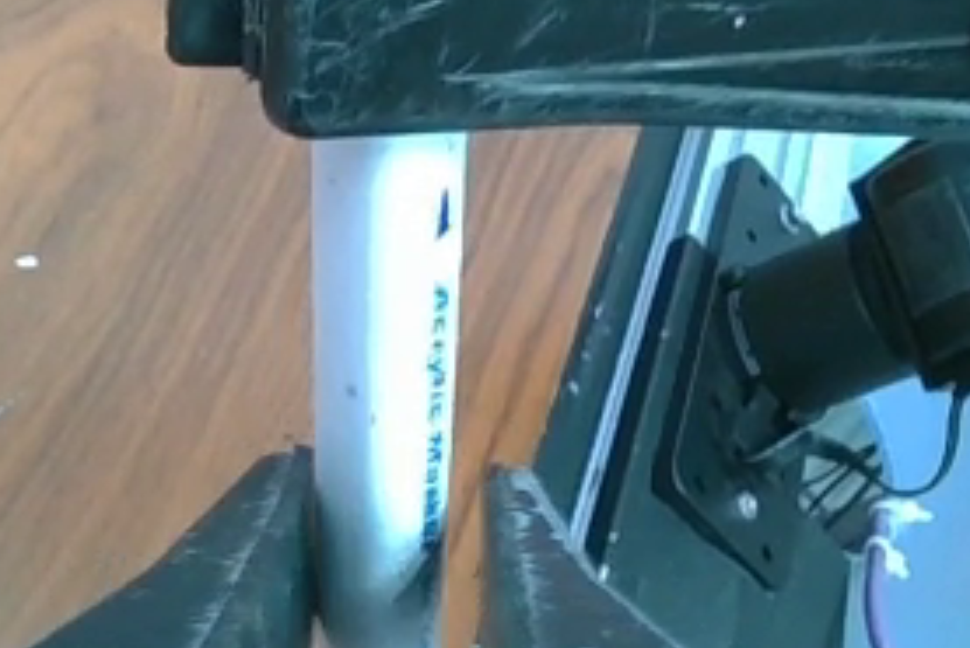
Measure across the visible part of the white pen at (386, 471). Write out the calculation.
Actual size ≈ 1.2 cm
Edge pixels: (316, 471), (449, 471)
Size in the image = 449 − 316 = 133 px
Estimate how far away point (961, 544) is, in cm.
62.7
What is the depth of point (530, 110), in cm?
10.2
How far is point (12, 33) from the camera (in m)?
0.34
